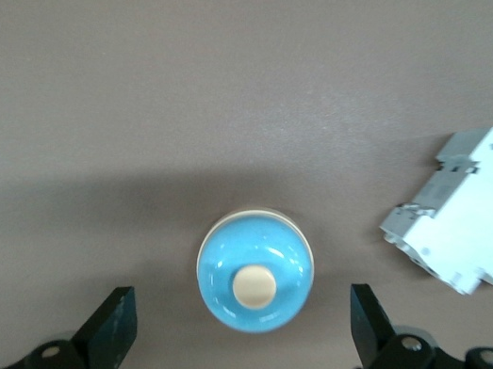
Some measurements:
Prompt: how much further forward from fingertips to the breaker at (481, 213)
(in centimeters)
Response: 1.4 centimetres

Prompt: lateral offset of the breaker at (481, 213) from the end effector's fingertips. (in centimeters)
Response: Right: 11.4 centimetres

Prompt: Find how much the breaker at (481, 213) is above or below the end effector axis, per the wrist camera. (in centimeters)
Response: Up: 3.2 centimetres

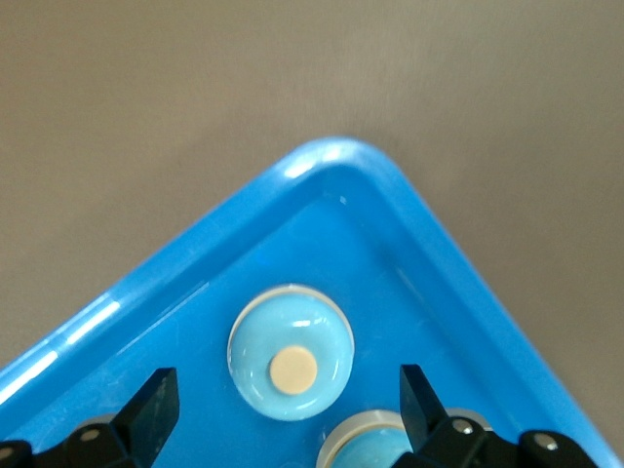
Prompt: how much further forward from fingertips to the tray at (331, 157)
(in centimeters)
Response: 2.2 centimetres

Prompt: lateral offset of the tray from the end effector's fingertips. (in centimeters)
Response: Right: 1.9 centimetres

Prompt: Find how much the tray is above or below the end effector axis, per the wrist camera. (in centimeters)
Response: Up: 9.4 centimetres

